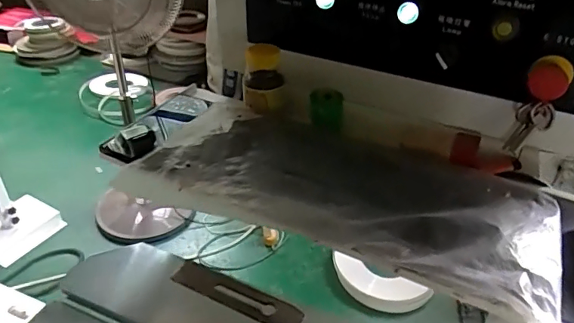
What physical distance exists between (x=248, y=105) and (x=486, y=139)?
1.047ft

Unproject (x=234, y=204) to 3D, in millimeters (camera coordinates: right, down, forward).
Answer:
(-56, 45, 491)

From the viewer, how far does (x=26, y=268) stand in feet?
6.44

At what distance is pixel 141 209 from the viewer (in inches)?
81.00

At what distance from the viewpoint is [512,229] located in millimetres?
443

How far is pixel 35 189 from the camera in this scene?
234.1 centimetres

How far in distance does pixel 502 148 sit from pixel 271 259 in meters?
1.52

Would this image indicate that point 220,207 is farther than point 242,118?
No

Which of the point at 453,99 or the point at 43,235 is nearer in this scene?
the point at 453,99

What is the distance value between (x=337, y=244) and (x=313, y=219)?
0.121ft

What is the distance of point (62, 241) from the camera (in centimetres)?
205.3

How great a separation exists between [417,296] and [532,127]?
1336mm

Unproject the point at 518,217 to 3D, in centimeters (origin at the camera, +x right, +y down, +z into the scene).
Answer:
(23.0, 5.6, 45.9)

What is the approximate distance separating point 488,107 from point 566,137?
11.0cm

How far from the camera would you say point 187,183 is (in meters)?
0.52

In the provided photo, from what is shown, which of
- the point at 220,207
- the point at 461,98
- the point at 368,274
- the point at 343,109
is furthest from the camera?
the point at 368,274

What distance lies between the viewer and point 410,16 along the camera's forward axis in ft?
1.83

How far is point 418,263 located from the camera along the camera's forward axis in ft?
1.40

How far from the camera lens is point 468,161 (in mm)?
565

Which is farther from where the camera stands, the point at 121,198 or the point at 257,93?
the point at 121,198

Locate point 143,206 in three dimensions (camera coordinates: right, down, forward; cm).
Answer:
(-64.0, 20.1, 206.8)

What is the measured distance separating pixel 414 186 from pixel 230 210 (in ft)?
0.68

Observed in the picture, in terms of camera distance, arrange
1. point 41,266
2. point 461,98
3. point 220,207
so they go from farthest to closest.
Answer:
point 41,266 → point 461,98 → point 220,207
